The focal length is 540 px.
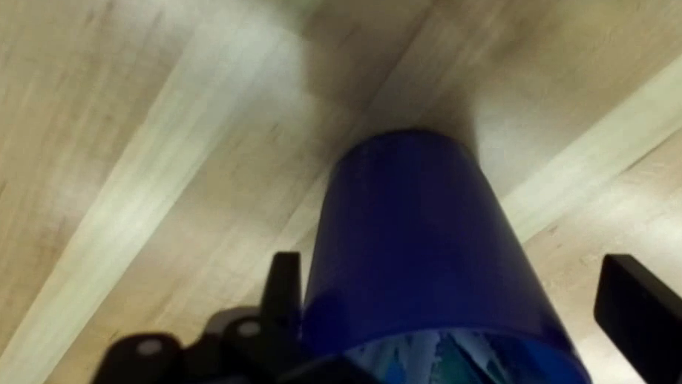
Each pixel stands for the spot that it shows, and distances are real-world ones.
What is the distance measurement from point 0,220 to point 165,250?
6.8 cm

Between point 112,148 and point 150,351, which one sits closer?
point 150,351

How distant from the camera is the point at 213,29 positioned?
0.178 meters

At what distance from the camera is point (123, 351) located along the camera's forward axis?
103mm

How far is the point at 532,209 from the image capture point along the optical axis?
8.94 inches

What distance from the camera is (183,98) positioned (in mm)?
195

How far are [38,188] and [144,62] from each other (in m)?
0.077

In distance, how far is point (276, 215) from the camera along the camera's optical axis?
22.9 centimetres

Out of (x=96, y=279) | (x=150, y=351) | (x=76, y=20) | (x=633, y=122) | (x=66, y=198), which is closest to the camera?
(x=150, y=351)

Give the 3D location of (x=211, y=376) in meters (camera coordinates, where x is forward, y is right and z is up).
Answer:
(0.108, -0.026, -0.037)

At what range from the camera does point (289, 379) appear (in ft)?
0.297

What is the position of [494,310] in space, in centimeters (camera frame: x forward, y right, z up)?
(12.4, 3.5, -2.7)

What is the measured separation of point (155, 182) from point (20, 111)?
5.2 cm

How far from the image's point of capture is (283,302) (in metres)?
0.126

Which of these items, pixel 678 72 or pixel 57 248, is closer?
pixel 678 72

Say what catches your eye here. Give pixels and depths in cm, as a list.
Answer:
- cup (416,235): 14.6 cm

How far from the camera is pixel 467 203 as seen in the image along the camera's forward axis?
0.163 m

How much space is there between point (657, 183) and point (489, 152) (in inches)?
2.87
